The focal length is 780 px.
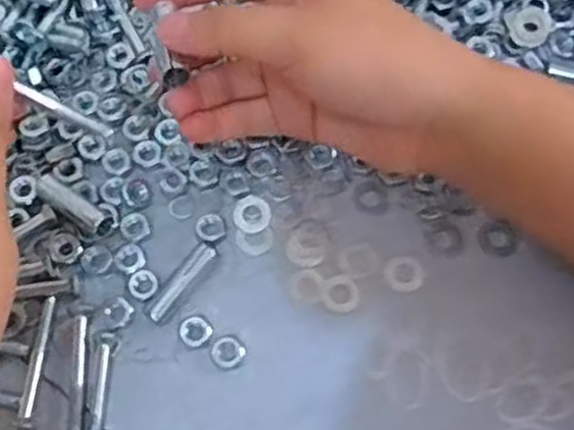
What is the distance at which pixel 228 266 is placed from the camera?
0.34 metres

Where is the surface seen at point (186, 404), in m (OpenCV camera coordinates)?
(-0.041, 0.076, 0.315)

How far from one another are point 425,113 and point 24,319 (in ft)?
0.61

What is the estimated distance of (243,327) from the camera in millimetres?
327

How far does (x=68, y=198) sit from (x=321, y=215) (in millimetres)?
110

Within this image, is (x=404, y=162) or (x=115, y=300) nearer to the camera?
(x=404, y=162)

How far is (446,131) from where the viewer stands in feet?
0.91

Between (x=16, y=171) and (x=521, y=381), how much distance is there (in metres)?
0.24

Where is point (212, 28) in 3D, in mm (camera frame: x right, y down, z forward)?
(-27, -67, 282)

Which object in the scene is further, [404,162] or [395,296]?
[395,296]

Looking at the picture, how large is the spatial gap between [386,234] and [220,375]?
3.70 inches

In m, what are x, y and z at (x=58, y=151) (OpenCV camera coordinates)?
(-0.103, -0.029, 0.352)

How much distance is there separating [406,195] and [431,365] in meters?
0.08

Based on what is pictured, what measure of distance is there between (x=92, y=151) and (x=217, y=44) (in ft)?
0.33

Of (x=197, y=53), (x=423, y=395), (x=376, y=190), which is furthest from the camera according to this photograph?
(x=376, y=190)

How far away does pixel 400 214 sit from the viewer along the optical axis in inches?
13.68

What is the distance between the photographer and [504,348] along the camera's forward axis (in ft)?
1.07

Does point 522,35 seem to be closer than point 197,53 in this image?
No

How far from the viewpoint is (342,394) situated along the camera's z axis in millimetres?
318

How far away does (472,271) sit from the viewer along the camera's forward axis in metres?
0.34

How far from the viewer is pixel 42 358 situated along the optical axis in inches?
12.74

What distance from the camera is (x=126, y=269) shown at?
1.104ft

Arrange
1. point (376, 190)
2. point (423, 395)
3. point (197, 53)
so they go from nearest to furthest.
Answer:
point (197, 53) → point (423, 395) → point (376, 190)
